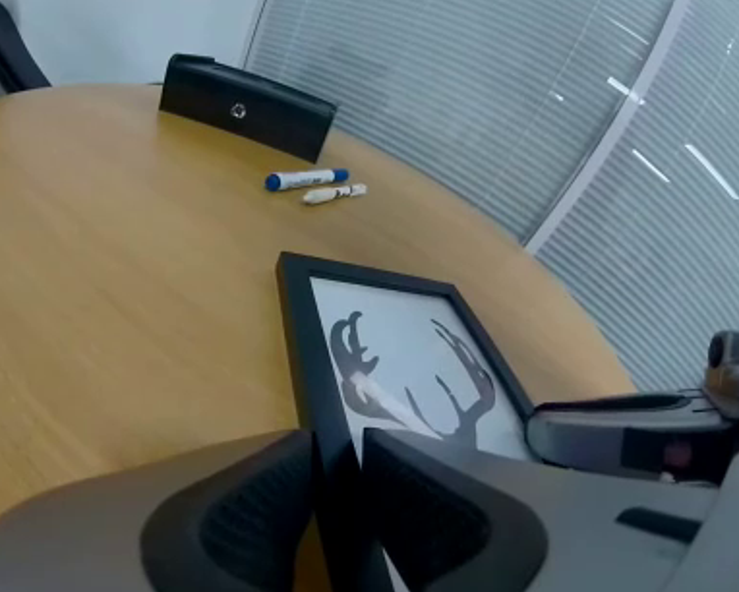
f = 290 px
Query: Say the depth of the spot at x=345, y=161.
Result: 458 mm.
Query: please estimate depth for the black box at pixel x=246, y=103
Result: 317 mm.
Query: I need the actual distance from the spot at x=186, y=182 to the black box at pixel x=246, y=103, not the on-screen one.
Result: 198 mm.
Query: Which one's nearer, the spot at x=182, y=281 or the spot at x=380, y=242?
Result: The spot at x=182, y=281.
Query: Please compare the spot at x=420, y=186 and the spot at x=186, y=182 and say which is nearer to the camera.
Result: The spot at x=186, y=182.
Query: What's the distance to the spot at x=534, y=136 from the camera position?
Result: 621 mm.
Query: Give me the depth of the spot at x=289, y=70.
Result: 776 mm.
